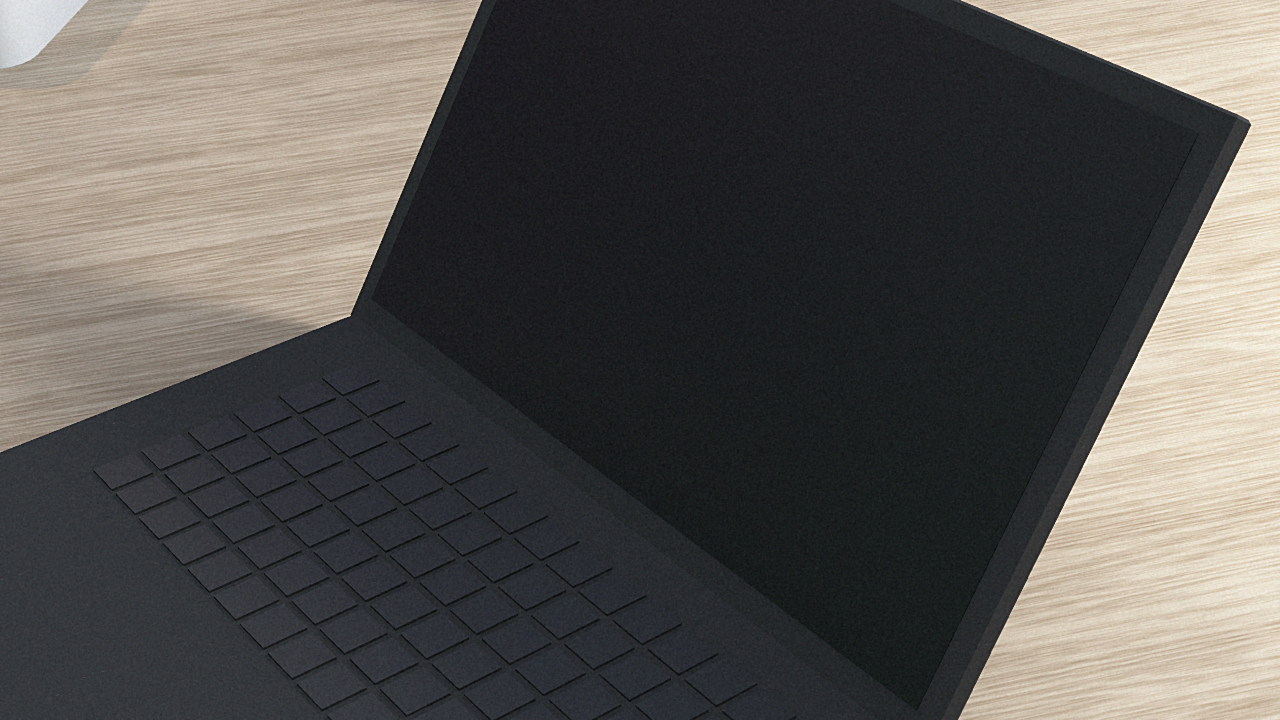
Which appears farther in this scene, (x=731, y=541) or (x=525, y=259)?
(x=525, y=259)

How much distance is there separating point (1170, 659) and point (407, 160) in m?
0.467

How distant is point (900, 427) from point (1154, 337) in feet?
0.738

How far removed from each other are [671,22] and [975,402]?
0.659 ft

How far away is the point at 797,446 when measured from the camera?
0.686 metres

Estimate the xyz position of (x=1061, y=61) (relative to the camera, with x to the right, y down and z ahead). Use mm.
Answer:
(126, -89, 641)

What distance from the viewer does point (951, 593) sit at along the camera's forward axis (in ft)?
2.082

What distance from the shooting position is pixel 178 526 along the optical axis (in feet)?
2.441

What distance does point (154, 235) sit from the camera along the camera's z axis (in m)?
0.953

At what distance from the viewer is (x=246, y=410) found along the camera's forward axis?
0.805m

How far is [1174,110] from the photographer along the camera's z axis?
0.610m

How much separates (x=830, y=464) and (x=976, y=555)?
6.4cm

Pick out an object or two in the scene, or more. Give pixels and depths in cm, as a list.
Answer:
- laptop (643, 389): 74.0 cm

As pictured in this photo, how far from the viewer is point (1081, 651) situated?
2.254ft

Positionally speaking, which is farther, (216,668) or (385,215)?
(385,215)

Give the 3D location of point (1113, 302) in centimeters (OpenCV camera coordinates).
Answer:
(13.6, -1.6, 61.3)

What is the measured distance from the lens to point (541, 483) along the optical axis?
758 mm

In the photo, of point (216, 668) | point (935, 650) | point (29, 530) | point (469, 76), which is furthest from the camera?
point (469, 76)
